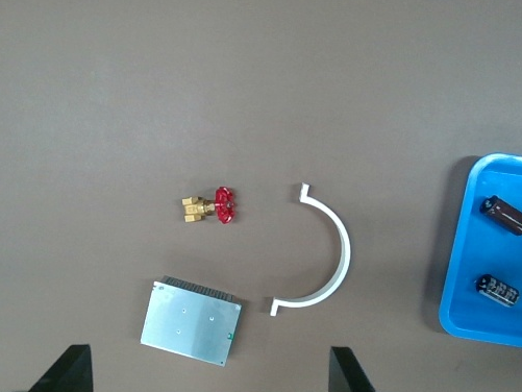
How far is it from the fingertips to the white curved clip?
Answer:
44.6 centimetres
